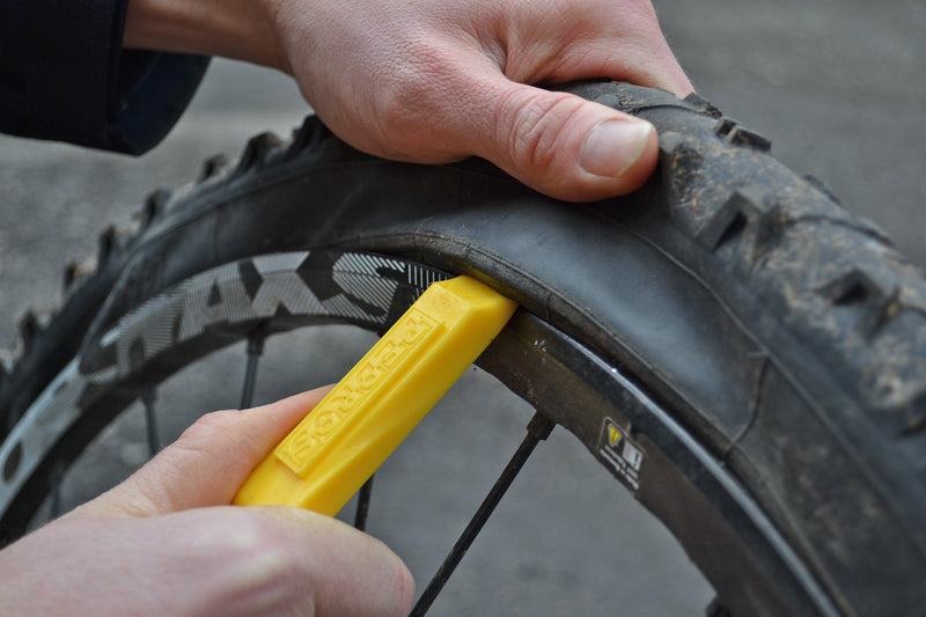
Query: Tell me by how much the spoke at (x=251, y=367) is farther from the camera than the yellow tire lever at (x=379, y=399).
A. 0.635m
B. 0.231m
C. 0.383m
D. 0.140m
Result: D.
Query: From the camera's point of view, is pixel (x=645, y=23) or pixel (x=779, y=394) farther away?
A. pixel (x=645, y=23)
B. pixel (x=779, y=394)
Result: A.
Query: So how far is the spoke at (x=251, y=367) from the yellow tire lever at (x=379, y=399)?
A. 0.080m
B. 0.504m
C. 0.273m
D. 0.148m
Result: D.
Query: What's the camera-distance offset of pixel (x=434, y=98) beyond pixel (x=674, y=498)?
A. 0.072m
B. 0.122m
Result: A.
